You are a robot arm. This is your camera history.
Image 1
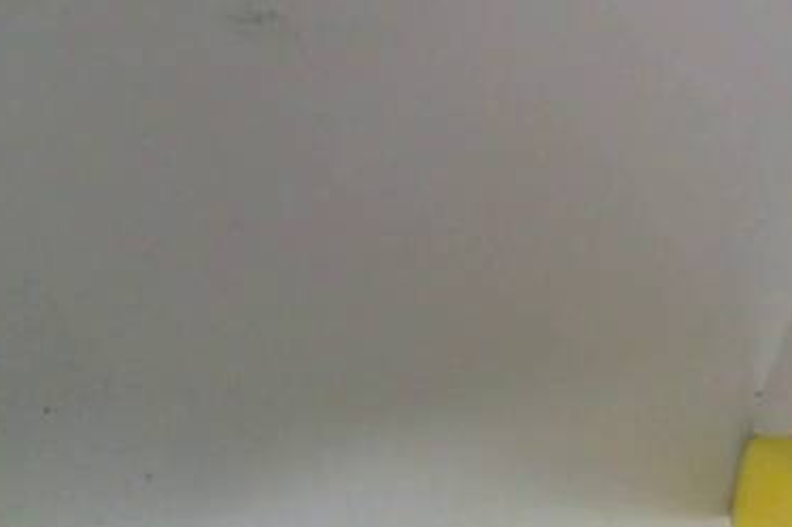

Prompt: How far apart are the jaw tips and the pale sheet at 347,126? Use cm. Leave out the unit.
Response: 4.1

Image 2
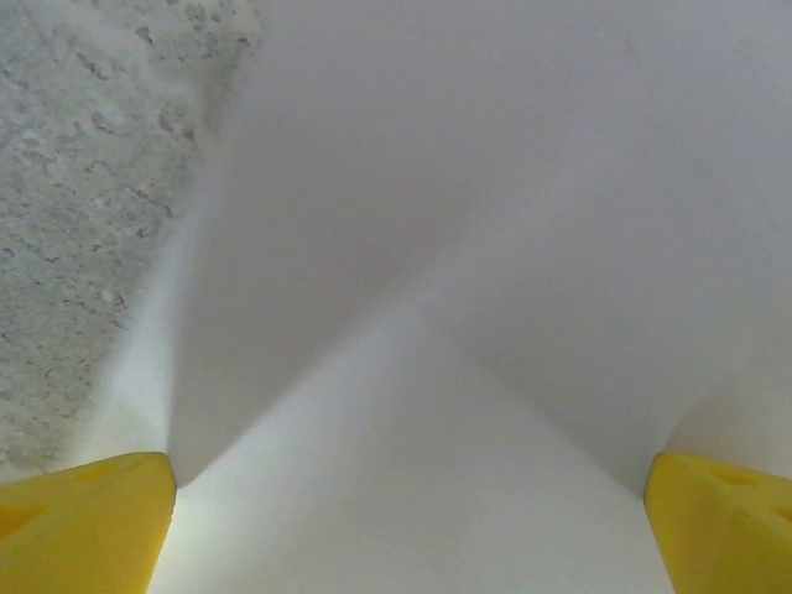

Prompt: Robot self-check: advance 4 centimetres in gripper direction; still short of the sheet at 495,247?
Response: No.

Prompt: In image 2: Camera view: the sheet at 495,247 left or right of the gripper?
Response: right

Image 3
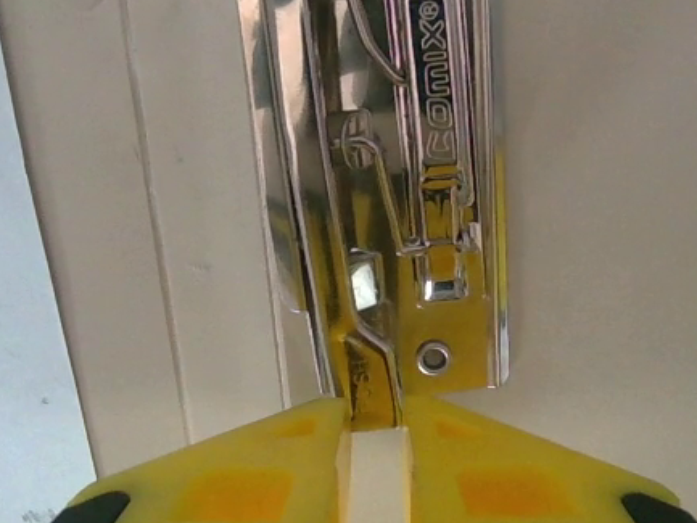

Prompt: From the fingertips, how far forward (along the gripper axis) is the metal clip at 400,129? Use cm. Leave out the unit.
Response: 1.3

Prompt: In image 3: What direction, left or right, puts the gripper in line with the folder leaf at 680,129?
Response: right

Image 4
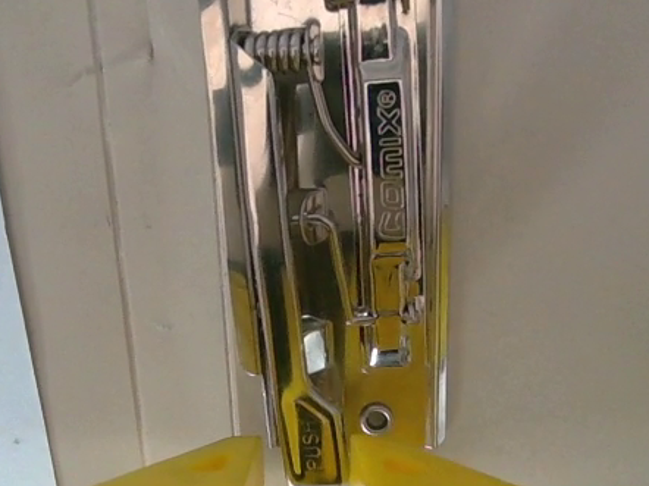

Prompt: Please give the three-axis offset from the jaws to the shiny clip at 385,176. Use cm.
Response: right 1.2, up 4.5, forward 1.3

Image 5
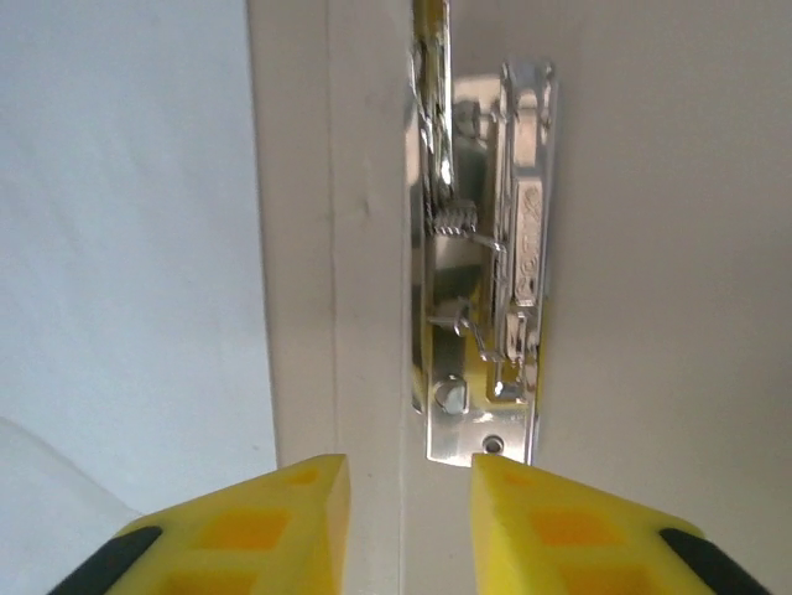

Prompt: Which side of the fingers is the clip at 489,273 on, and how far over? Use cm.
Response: right 2.0

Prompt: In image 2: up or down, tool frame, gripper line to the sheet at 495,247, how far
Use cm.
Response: up 3.8

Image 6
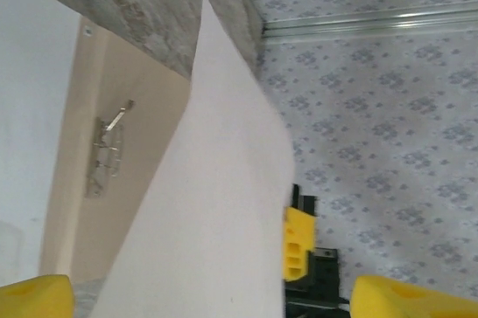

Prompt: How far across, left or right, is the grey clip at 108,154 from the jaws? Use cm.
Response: left 13.1

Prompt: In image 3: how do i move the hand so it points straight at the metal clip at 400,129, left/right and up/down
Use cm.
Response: right 0.3, up 4.2

